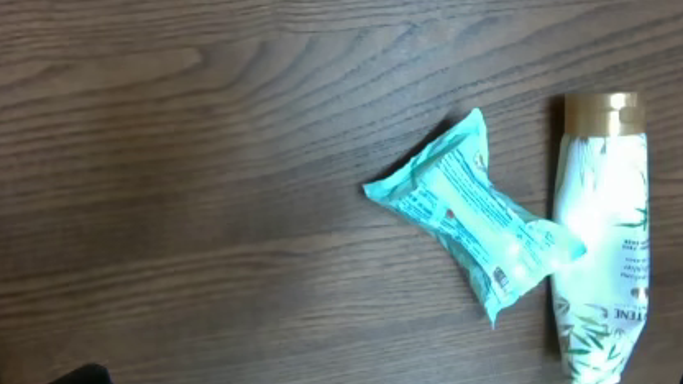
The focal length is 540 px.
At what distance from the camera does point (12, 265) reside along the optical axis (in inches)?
13.35

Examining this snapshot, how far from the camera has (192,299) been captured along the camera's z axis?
1.144 ft

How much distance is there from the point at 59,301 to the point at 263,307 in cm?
12.5

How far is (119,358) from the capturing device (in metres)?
0.351

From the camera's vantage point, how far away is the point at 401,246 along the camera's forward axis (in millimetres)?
353

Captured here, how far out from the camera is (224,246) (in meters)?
0.346

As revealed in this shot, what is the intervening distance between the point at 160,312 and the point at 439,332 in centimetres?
18.4

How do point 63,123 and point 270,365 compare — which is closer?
point 63,123

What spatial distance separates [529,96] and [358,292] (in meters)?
0.173

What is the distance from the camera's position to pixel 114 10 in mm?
324

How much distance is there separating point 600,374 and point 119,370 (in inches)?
12.34

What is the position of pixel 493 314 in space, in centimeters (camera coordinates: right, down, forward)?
(9.9, 7.9, 33.7)

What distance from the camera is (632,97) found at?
317 mm

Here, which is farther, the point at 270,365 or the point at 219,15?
the point at 270,365

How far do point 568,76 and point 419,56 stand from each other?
0.103 m

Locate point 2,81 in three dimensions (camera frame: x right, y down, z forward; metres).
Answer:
(-0.196, -0.064, 0.326)

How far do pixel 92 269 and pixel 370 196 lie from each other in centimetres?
17.9

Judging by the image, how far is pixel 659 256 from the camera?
0.367 m

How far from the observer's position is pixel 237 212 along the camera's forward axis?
0.343 meters

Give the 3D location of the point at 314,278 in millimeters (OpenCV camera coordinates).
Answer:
(-17, 57, 352)
